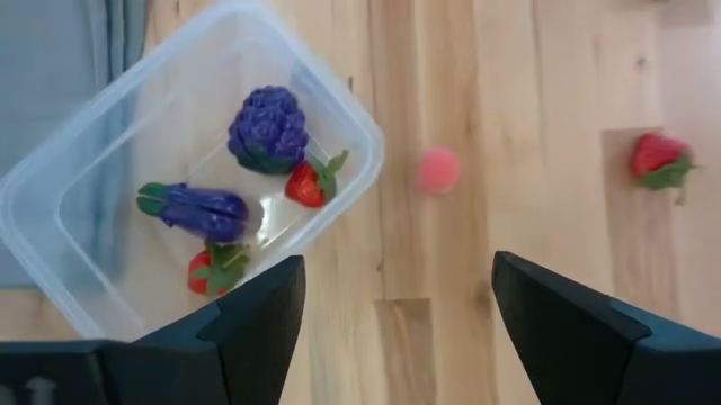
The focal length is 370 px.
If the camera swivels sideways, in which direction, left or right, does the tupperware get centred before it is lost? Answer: Left
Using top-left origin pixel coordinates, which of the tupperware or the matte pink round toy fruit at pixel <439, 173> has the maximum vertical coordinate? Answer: The tupperware
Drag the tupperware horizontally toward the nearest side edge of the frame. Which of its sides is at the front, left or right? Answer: Left
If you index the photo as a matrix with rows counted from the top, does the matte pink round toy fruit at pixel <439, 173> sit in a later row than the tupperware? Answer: No
